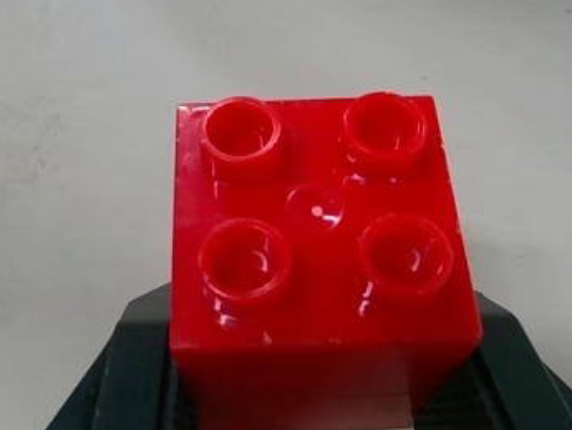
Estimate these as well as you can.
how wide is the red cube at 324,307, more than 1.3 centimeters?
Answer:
yes
